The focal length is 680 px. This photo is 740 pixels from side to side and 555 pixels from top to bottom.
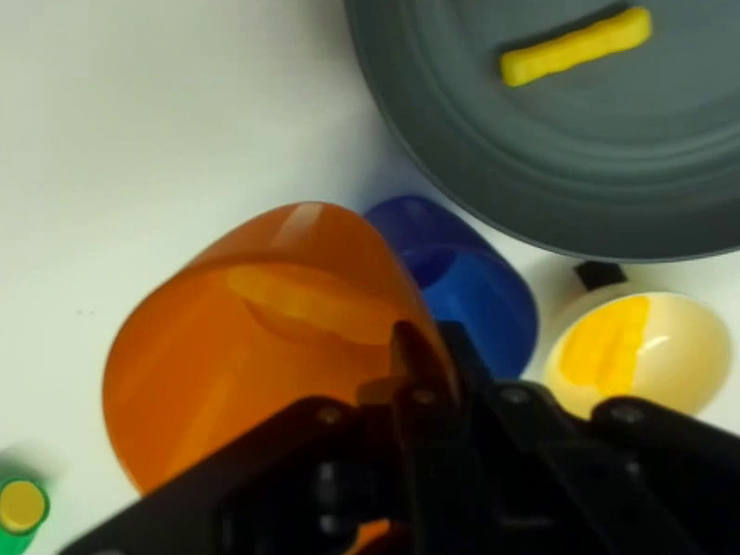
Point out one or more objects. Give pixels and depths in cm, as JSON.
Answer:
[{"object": "cream bowl", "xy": [677, 352], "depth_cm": 33.7}]

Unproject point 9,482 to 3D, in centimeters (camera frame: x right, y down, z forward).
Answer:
(-19.5, 11.1, 35.2)

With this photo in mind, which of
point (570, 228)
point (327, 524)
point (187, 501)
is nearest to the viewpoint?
point (187, 501)

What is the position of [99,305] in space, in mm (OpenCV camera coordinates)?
(-132, 14, 322)

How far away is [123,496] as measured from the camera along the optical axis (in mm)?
385

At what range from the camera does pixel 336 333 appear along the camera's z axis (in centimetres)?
21.3

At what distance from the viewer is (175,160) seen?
0.951 feet

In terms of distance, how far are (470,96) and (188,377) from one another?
16.2 cm

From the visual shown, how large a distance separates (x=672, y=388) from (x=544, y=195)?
12.2cm

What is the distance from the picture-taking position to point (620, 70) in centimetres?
28.3

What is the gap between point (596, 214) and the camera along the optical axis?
298 millimetres

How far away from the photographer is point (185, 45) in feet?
0.878

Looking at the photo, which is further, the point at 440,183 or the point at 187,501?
the point at 440,183

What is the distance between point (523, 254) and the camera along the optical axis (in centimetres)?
32.7

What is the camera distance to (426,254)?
9.33 inches

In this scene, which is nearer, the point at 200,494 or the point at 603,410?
the point at 200,494

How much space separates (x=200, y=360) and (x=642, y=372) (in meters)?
0.239

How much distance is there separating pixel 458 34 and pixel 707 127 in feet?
0.373
